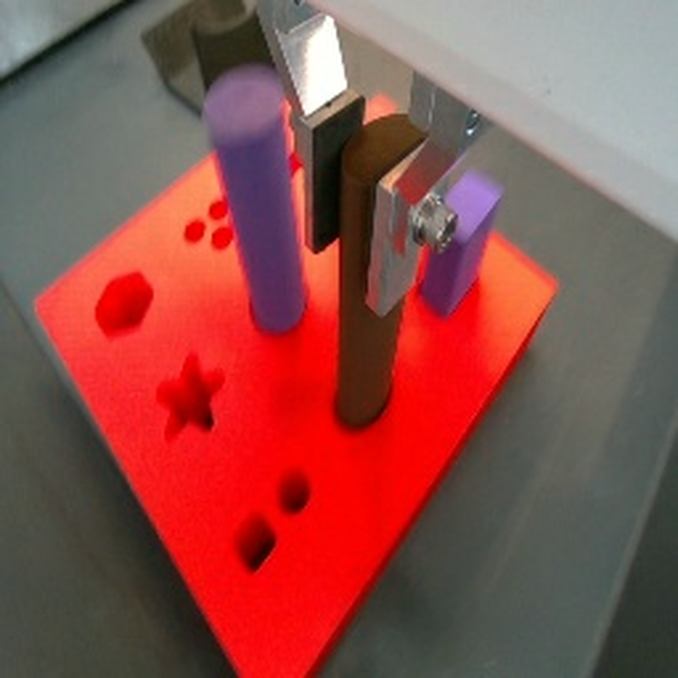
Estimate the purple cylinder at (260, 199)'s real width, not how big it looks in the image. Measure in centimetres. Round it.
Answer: 3 centimetres.
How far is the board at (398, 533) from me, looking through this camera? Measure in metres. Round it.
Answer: 0.19 metres.
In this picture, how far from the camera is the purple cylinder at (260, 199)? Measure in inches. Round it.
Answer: 7 inches.
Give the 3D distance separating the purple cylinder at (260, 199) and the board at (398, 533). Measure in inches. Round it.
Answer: 5 inches.
